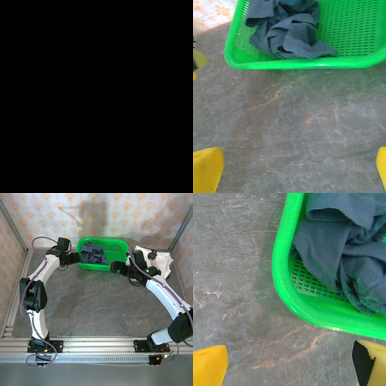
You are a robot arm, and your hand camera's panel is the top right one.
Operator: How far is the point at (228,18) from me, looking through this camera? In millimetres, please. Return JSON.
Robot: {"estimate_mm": 591}
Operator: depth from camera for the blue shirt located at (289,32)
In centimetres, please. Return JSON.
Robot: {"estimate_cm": 27.1}
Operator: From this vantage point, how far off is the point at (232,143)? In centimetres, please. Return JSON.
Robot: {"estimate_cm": 43.9}
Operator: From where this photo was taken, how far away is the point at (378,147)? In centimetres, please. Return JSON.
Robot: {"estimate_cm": 26.2}
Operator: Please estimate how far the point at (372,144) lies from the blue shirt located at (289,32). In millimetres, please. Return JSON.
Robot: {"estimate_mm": 244}
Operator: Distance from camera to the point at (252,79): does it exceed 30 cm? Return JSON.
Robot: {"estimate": true}
